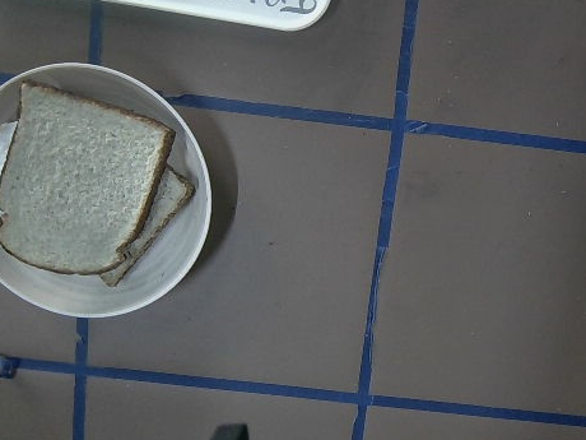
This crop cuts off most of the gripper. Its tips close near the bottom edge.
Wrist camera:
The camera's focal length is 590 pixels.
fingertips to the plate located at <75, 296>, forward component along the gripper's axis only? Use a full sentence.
Looking down the gripper's axis, the fingertips are behind the plate located at <75, 296> by 32.0 centimeters.
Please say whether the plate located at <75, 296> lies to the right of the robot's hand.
No.
